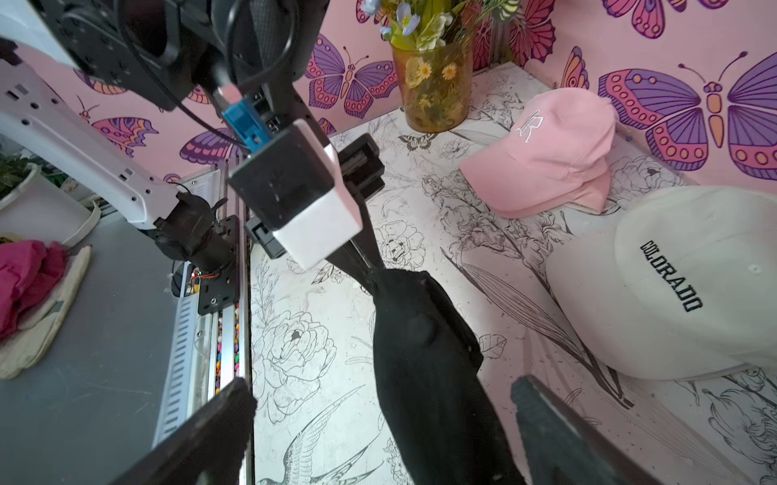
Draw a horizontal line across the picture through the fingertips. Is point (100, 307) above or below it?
above

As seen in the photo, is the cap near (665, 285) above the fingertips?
yes

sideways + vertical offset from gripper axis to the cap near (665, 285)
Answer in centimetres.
30.0 centimeters to the right, then 8.4 centimeters down

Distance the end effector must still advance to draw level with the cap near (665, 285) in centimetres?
17.8 centimeters

